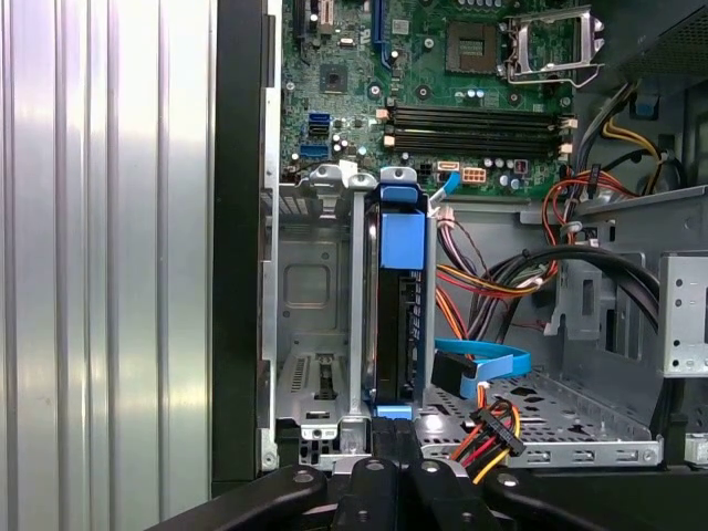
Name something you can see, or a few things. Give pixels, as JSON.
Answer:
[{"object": "flat light-blue cable", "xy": [486, 360]}]

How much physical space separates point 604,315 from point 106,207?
0.424 metres

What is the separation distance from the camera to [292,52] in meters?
0.345

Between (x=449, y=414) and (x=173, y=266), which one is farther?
(x=173, y=266)

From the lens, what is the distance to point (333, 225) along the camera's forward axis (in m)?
0.361

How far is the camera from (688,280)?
0.216m

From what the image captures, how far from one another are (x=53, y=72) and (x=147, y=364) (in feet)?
0.805

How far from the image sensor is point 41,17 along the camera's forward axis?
0.342 meters

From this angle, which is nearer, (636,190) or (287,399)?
(287,399)

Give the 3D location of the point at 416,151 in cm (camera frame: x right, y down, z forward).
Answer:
(5.0, -9.6, 35.0)

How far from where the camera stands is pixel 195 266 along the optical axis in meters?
0.359

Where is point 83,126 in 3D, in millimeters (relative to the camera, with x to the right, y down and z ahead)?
(-218, -116, 348)

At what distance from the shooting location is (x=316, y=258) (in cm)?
36.4

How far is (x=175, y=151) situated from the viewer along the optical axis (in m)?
0.355

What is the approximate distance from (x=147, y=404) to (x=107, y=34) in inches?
11.84

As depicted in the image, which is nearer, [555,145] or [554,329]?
[554,329]

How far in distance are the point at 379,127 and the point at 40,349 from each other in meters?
0.327

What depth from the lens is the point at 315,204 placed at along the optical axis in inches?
11.04
